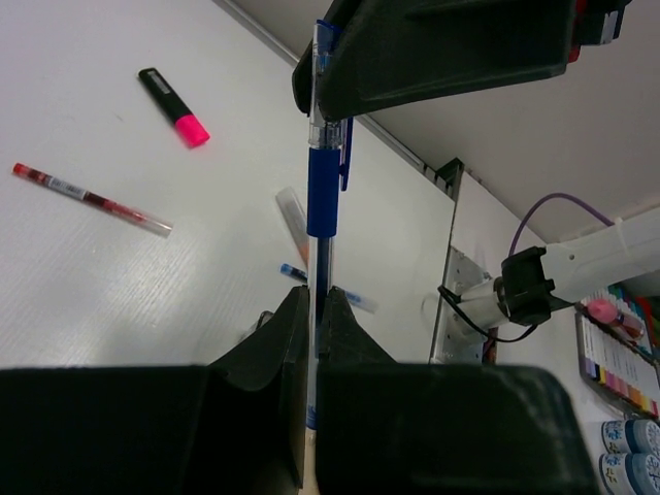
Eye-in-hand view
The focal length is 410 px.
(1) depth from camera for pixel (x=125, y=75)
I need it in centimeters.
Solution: 45.9 cm
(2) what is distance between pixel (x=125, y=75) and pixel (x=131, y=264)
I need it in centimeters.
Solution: 23.1 cm
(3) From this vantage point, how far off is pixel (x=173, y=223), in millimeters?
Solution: 425 mm
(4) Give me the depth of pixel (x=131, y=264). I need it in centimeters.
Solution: 38.5 cm
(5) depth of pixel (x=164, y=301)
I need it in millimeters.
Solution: 389 mm
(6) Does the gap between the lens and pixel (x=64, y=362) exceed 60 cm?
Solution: no
